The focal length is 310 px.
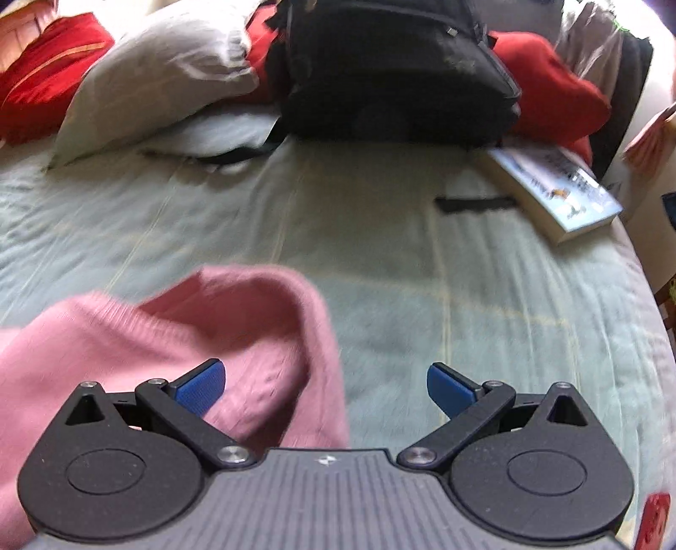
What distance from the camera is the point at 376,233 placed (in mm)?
309

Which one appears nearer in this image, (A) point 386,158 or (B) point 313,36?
(B) point 313,36

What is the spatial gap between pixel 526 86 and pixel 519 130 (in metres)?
0.10

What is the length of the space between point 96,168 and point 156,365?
425 millimetres

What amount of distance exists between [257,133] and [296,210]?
0.19 metres

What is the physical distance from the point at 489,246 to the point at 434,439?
30.8cm

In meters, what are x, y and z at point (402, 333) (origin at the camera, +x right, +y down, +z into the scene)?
(0.060, 0.034, 0.246)

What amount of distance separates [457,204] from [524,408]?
1.053 feet

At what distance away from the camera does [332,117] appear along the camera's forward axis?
350mm

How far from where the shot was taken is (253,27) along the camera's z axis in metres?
0.50

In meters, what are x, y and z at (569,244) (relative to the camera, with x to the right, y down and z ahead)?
(0.333, -0.063, 0.335)

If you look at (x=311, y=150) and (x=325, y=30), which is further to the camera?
(x=311, y=150)

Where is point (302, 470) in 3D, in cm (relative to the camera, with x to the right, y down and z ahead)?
(-0.4, 3.3, 5.1)

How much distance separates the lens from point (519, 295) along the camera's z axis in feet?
0.92

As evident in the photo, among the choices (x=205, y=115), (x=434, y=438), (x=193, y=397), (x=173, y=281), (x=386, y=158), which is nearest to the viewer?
(x=434, y=438)

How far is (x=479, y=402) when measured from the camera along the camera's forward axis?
0.08m

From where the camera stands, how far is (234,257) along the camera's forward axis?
0.28 metres

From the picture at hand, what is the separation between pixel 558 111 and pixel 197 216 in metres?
0.67

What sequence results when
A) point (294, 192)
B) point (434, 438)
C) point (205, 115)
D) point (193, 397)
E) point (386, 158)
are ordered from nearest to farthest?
point (434, 438) < point (193, 397) < point (294, 192) < point (386, 158) < point (205, 115)

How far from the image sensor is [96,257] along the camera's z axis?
28.0cm

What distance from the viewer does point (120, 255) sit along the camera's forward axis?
0.927ft

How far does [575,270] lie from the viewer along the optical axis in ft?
1.02

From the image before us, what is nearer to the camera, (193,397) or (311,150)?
(193,397)
